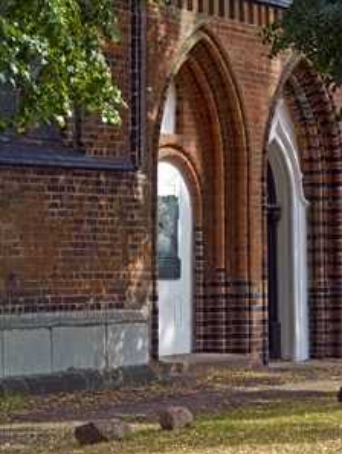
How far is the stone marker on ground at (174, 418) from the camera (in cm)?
1375.8
